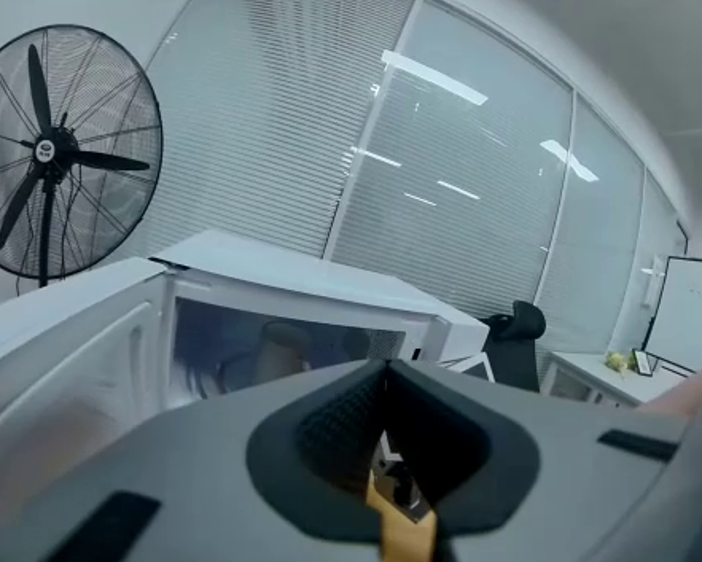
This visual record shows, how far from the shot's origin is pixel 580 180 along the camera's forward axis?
37.38 inches

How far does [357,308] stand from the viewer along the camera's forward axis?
28.9 centimetres

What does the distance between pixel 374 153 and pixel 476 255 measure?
0.631 meters

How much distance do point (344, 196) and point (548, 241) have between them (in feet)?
3.543

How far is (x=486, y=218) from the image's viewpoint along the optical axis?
949mm

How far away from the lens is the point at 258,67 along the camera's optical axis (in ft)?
2.404

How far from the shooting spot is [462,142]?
86.4 cm

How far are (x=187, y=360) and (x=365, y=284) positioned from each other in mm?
326

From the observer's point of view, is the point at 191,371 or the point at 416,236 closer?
the point at 191,371

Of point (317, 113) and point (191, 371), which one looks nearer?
point (191, 371)

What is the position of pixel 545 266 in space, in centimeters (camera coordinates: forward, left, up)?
(103.1, -101.7, 4.6)

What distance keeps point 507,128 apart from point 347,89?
77.8 centimetres

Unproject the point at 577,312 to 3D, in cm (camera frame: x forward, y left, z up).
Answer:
(113.4, -139.1, -25.3)

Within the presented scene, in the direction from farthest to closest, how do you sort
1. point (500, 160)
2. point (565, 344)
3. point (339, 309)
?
point (565, 344), point (500, 160), point (339, 309)

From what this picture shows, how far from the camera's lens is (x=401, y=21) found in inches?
28.01

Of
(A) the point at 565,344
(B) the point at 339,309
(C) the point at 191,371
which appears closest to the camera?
(B) the point at 339,309

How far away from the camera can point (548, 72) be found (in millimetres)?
789

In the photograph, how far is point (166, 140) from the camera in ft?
2.509

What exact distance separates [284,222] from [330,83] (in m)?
0.597

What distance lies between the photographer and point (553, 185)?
943mm

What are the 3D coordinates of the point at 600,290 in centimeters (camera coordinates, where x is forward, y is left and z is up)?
(113.0, -165.8, -13.1)

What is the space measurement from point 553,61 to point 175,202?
7.046ft
